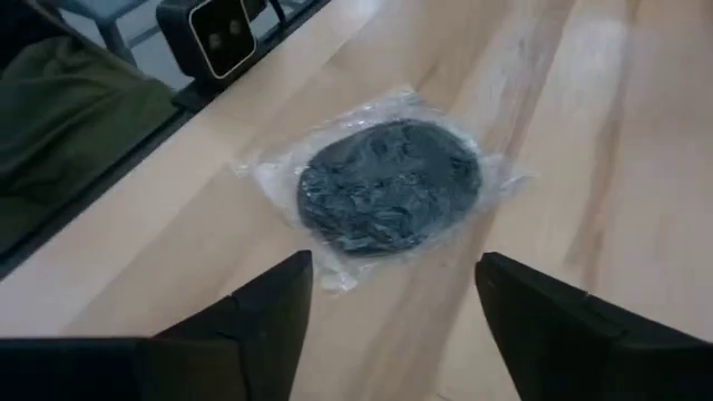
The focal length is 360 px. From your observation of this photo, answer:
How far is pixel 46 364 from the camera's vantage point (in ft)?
0.122

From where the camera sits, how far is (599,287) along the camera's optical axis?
15.4cm

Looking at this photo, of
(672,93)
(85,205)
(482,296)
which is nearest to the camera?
(482,296)

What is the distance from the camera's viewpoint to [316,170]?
0.190 metres

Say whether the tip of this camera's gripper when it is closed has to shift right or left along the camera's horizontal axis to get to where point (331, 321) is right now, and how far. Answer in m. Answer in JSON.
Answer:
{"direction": "left", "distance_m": 0.021}

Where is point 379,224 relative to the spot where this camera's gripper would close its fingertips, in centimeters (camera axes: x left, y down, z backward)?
(0.0, -0.9, -6.2)

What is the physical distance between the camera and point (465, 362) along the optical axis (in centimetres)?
13.8

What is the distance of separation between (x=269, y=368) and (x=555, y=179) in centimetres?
17.5

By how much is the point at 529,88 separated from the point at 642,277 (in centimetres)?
13.3

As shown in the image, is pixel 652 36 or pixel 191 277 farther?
pixel 652 36

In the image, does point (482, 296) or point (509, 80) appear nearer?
point (482, 296)

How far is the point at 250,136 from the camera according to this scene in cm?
21.3

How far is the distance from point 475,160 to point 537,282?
0.394 feet

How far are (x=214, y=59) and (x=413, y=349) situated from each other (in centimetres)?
19.6

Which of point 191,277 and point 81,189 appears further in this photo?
point 81,189

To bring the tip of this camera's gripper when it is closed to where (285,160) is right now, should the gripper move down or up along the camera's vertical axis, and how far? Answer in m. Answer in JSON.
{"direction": "up", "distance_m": 0.042}

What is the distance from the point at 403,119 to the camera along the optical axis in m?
0.214

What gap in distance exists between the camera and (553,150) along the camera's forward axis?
0.663 feet

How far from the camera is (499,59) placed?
25.5 cm

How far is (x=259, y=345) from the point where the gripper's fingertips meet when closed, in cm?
5.2

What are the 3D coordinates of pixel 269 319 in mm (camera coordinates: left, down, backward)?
(17, 22, -71)

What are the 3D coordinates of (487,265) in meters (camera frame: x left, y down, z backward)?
(-0.035, 0.017, -0.099)

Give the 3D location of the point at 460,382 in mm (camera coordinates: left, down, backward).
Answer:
(-38, 65, -134)

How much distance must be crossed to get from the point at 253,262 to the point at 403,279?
6.7 centimetres

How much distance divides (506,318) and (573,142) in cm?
15.7

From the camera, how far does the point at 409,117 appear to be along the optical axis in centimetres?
21.8

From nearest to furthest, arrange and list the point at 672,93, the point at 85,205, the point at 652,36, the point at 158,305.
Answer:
the point at 158,305
the point at 85,205
the point at 672,93
the point at 652,36
